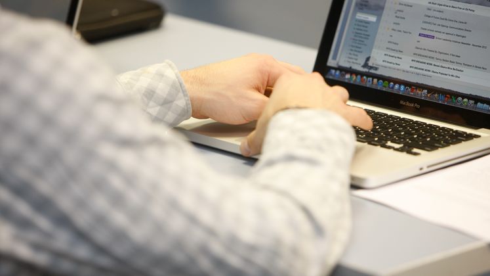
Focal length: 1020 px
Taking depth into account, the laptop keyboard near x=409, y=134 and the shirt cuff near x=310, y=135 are 10.3 in apart.
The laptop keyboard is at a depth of 43.3 in.
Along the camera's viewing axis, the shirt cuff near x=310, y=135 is 34.3 in out.
